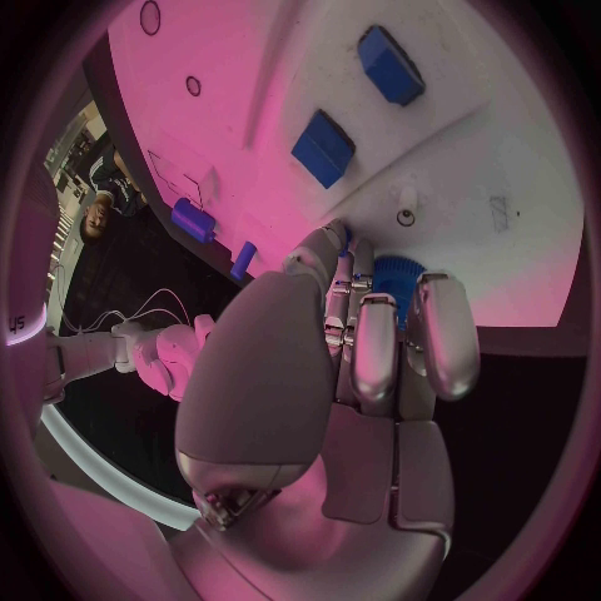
Out of pixel [266, 168] and pixel [303, 210], closest to the camera is pixel [266, 168].
The depth of pixel [383, 218] is 4 inches.
In this image, the depth of pixel [272, 200] is roughly 5 inches.
Looking through the camera, pixel [247, 195] is about 5 inches away.
The range from the camera to pixel [318, 190] is 4 inches.
